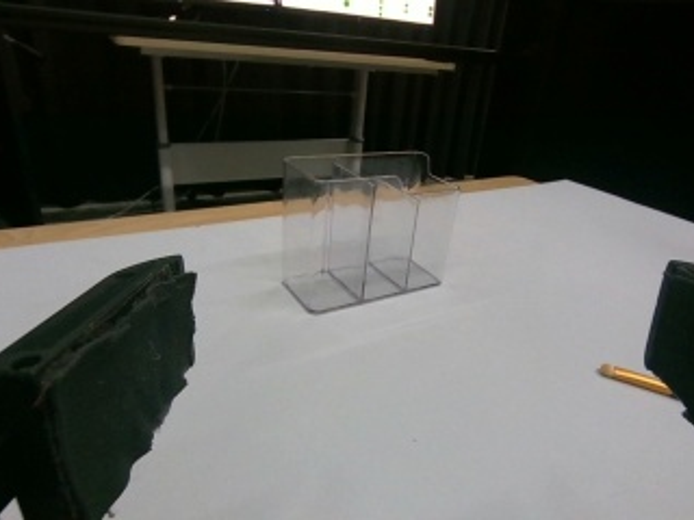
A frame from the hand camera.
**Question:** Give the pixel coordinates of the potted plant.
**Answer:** No potted plant in view.

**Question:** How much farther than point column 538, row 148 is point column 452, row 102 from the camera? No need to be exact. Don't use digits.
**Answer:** One hundred three centimetres.

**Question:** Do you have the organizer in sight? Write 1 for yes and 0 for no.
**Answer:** 1

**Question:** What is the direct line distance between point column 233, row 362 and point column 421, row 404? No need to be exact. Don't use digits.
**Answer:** Twelve centimetres.

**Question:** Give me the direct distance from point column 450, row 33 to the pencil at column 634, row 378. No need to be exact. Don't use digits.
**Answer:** Two hundred thirty-two centimetres.

